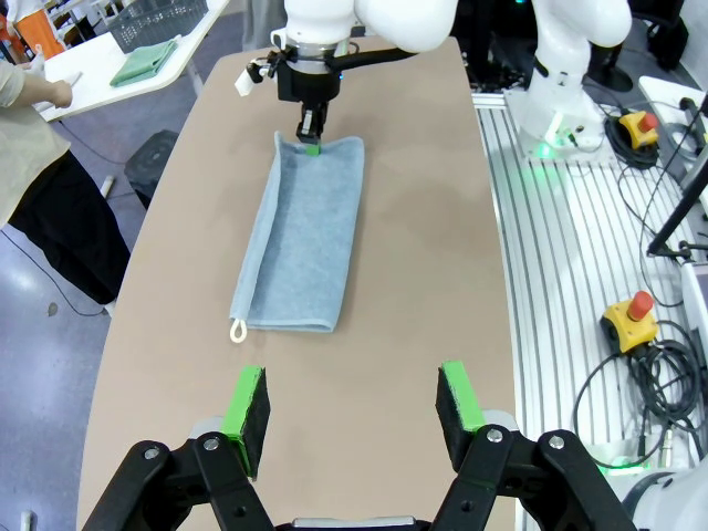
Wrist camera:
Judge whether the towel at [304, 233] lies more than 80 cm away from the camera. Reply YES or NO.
NO
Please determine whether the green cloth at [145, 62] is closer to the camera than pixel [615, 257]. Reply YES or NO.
NO
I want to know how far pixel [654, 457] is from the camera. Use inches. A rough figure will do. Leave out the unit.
17
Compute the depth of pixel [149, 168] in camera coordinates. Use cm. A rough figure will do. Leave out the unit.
139
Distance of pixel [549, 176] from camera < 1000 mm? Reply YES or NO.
YES
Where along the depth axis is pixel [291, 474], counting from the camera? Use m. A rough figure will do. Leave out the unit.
0.43
